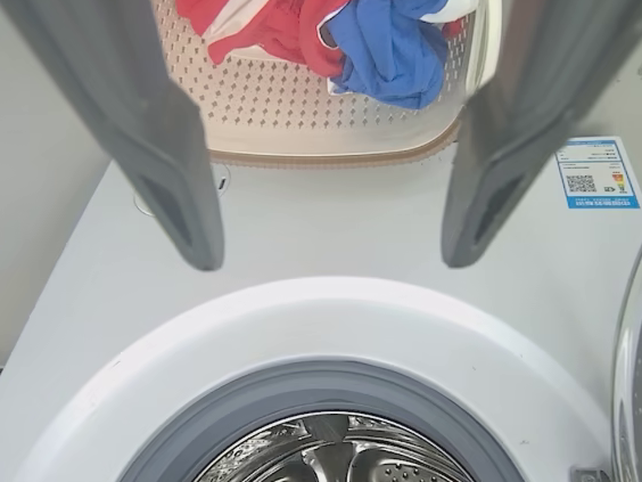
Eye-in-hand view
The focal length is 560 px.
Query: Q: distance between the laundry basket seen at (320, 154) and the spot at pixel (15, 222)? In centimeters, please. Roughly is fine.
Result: 59
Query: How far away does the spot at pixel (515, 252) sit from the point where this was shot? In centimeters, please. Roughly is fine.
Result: 53
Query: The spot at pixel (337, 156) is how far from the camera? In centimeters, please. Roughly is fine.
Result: 55
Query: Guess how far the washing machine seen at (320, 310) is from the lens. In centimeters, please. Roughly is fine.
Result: 53
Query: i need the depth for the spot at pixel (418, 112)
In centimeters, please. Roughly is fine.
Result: 53
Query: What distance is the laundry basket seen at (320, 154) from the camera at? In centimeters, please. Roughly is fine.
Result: 55
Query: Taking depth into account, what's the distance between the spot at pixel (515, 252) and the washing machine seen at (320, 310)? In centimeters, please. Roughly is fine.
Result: 19
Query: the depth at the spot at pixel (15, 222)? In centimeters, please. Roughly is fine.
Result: 88
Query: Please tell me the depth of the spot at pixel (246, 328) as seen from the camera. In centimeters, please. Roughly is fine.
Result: 53
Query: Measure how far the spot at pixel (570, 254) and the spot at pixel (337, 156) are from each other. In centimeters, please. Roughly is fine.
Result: 24
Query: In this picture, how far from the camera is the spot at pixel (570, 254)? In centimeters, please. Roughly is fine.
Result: 52
